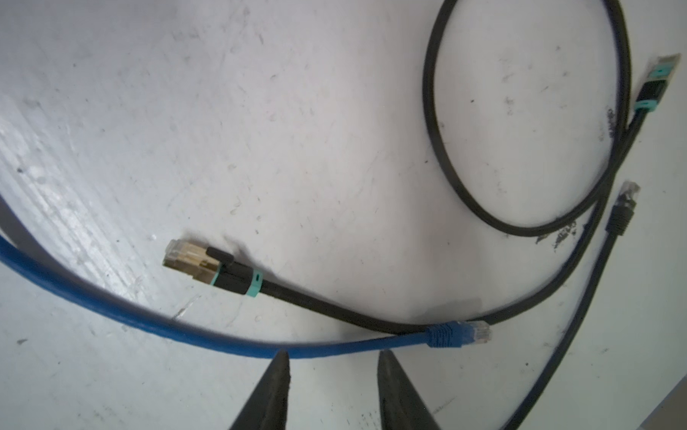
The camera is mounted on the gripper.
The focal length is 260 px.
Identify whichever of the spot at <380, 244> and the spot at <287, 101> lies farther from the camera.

The spot at <380, 244>.

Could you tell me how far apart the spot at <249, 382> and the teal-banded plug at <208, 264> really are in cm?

Around 7.2cm.

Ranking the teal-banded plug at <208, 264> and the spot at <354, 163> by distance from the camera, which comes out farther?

The spot at <354, 163>.

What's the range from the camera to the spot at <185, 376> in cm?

Around 12.8cm.

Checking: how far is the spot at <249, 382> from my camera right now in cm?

Around 14.0cm.

